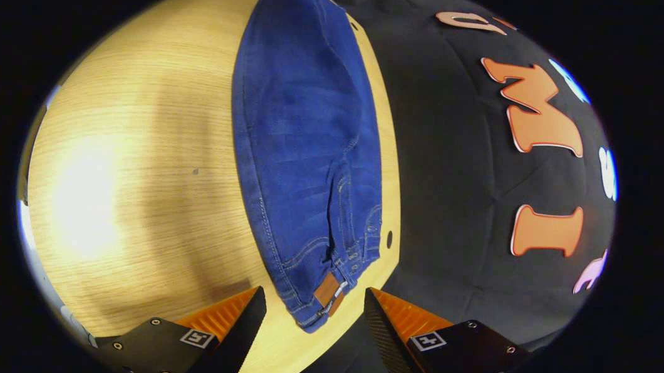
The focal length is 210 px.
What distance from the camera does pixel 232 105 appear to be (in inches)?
5.35

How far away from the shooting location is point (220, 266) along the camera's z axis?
12.2 centimetres

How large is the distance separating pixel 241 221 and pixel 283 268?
6.6cm

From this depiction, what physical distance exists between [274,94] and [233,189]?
4.28 inches

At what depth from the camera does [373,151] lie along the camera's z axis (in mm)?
369

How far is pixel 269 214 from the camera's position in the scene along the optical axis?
0.161 m

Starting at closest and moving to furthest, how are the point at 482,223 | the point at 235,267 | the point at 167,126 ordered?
the point at 167,126 → the point at 235,267 → the point at 482,223

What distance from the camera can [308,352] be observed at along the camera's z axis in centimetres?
19.5

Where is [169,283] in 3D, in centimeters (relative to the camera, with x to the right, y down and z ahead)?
(-10.7, 7.1, 8.4)

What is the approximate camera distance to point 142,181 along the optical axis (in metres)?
0.080

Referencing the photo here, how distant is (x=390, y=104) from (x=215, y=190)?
60.2cm

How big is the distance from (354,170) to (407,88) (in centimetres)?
44.4

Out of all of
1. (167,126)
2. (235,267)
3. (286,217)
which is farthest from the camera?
(286,217)

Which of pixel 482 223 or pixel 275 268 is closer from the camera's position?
pixel 275 268

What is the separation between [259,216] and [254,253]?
3.6 cm

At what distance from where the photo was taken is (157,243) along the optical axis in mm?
84

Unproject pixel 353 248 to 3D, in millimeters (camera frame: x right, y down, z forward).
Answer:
(32, 100, 275)

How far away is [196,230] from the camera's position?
0.110 metres

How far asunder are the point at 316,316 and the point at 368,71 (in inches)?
23.69

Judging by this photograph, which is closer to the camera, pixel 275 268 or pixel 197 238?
pixel 197 238

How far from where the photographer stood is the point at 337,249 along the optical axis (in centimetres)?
23.8

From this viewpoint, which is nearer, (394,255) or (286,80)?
(286,80)

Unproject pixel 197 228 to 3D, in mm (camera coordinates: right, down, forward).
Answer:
(-91, 30, 111)
